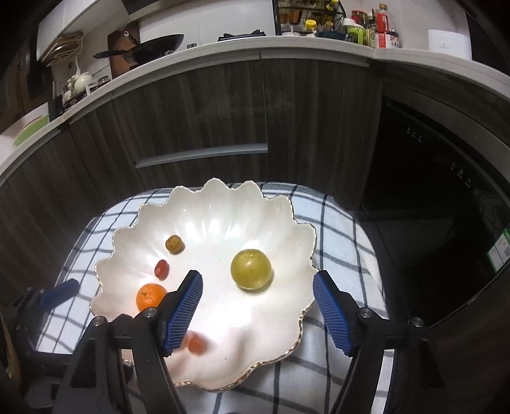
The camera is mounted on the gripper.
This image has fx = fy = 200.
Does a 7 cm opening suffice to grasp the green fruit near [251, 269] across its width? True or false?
true

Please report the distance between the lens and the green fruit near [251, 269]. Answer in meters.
0.208 m

